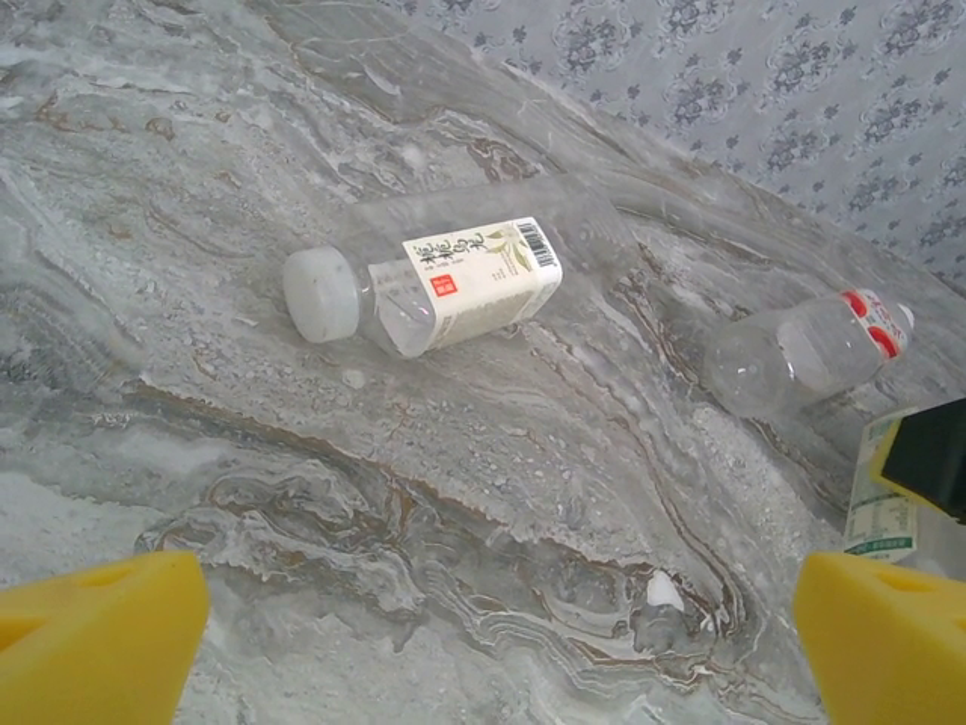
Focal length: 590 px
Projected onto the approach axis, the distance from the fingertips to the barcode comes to 22.7 centimeters.
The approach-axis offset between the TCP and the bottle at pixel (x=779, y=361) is 23.3 centimeters.
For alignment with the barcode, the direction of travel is right.
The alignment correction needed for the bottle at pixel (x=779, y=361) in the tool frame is 15.9 centimeters to the right and 7.0 centimeters down.
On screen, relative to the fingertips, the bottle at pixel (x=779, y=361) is higher.
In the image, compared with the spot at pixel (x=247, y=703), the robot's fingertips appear higher.
